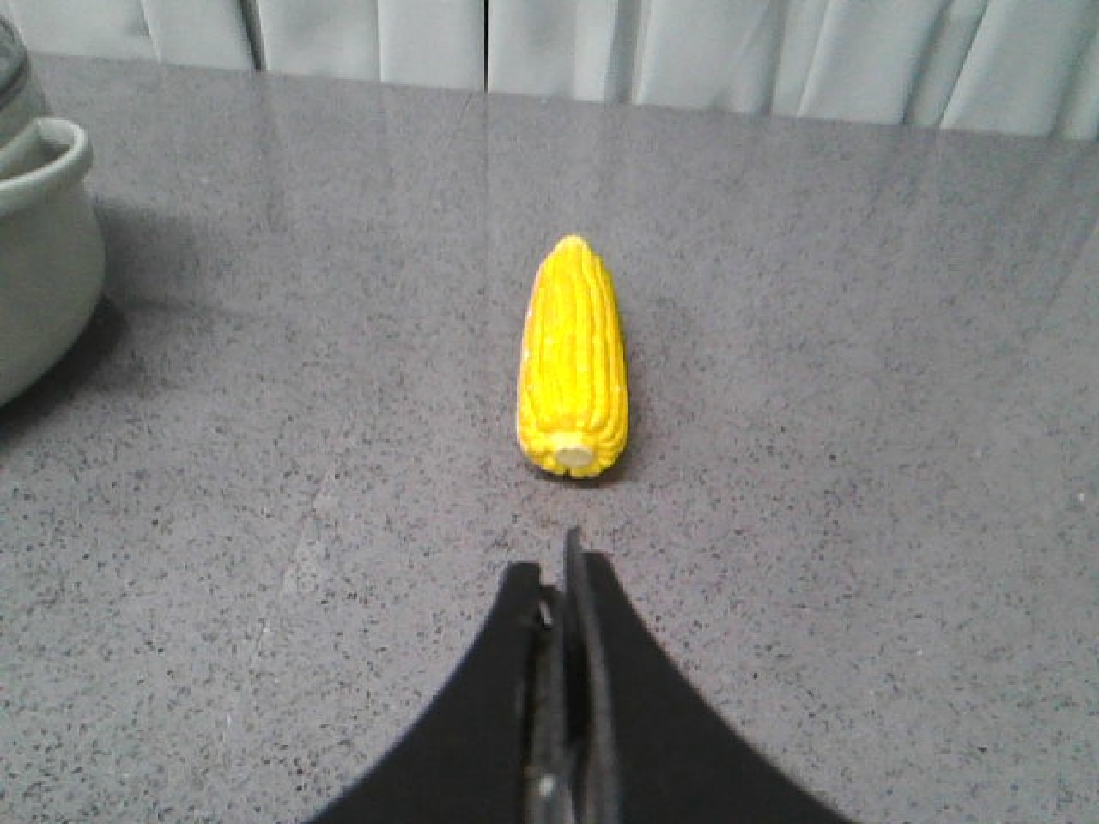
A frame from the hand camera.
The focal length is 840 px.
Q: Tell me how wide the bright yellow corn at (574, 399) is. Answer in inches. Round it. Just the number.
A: 2
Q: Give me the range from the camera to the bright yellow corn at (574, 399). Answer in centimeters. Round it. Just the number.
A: 37
